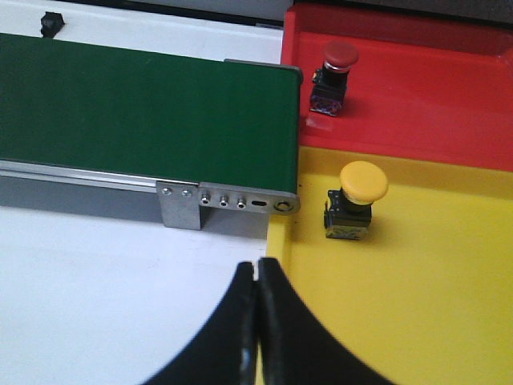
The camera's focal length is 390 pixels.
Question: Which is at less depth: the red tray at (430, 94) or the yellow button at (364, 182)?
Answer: the yellow button

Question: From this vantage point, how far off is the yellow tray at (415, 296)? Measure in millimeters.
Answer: 335 millimeters

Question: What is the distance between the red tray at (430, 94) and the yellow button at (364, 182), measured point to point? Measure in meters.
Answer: 0.250 meters

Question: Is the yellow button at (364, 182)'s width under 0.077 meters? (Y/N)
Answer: Y

